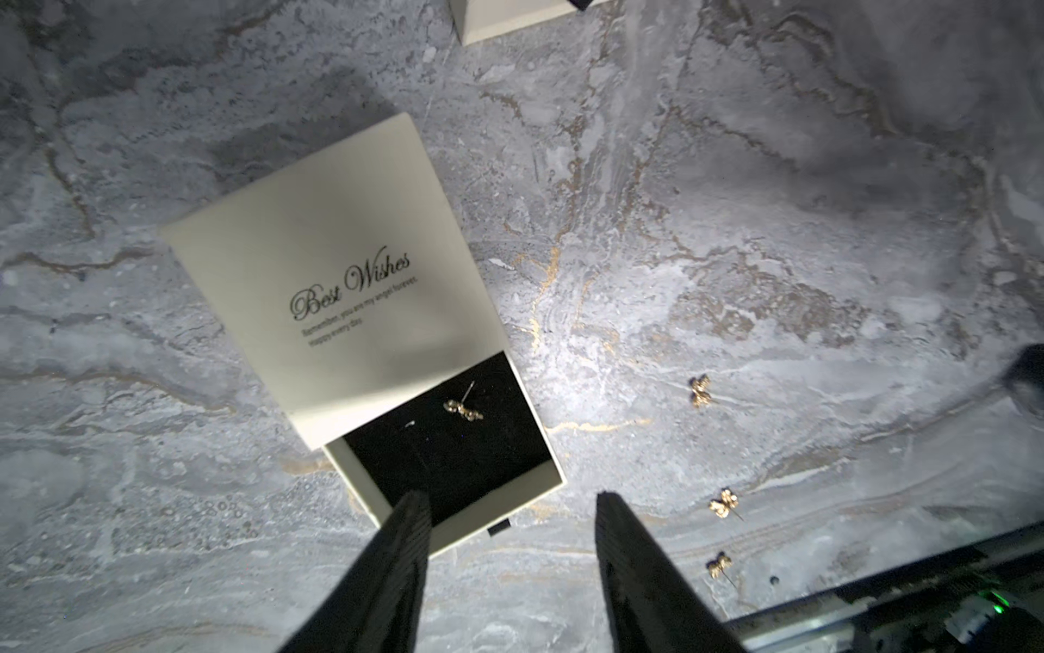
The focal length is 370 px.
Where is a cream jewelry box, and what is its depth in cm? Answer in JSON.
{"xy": [339, 267], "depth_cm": 11.5}
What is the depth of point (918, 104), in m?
0.180
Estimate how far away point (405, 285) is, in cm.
12.0
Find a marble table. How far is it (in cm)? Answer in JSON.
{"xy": [791, 226], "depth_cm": 18.2}
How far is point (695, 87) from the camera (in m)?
0.159
